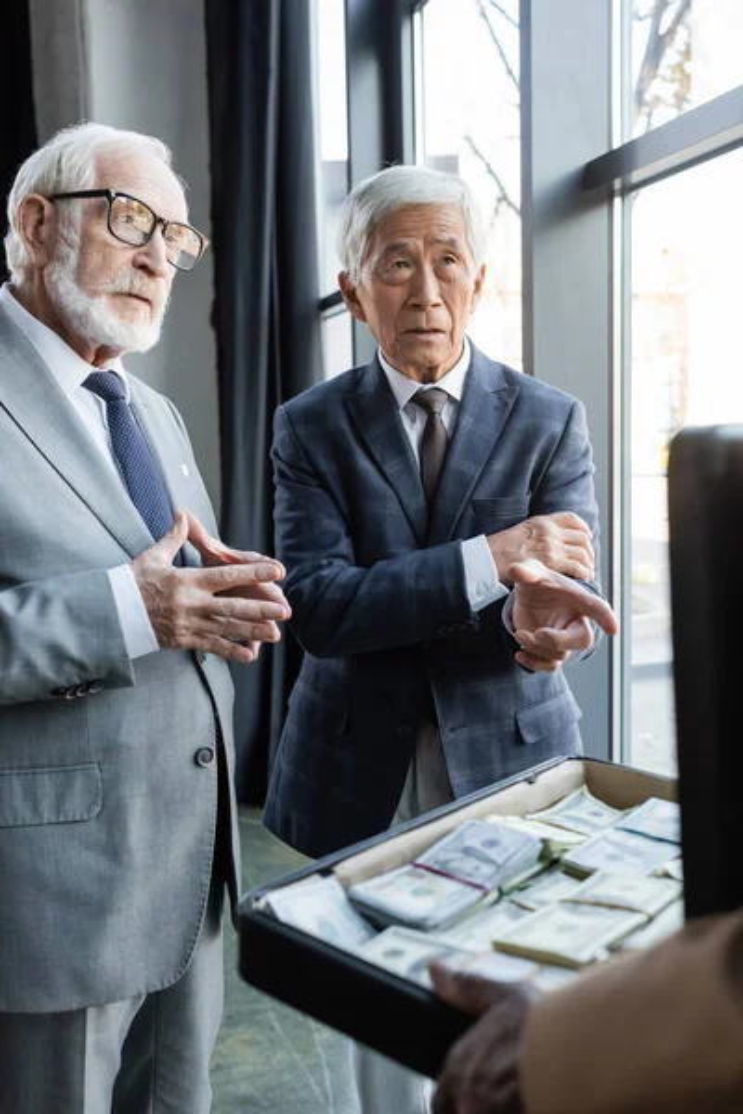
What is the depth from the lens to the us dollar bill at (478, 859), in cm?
86.3
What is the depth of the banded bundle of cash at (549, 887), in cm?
83.3
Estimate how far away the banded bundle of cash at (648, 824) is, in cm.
93.3
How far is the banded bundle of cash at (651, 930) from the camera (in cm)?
75.6
